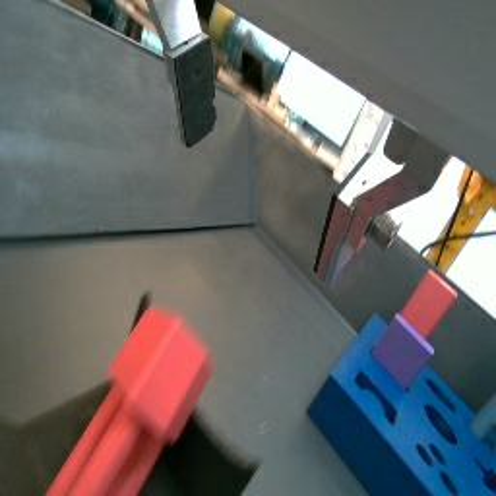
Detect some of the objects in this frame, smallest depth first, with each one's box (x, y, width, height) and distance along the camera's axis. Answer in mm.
- red plastic object: [48, 308, 163, 188], 163 mm
- blue block with holes: [308, 316, 188, 180], 324 mm
- purple block: [372, 314, 62, 75], 383 mm
- red plastic object: [401, 271, 56, 68], 412 mm

